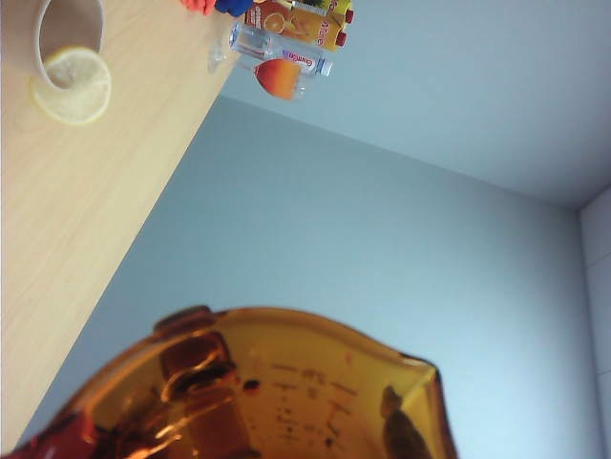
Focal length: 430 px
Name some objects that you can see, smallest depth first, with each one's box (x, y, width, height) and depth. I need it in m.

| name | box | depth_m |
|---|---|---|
| white cup | [0, 0, 104, 90] | 0.254 |
| lemon slice | [30, 47, 82, 78] | 0.311 |
| red object | [254, 58, 47, 41] | 0.886 |
| clear plastic water bottle | [230, 22, 102, 54] | 0.977 |

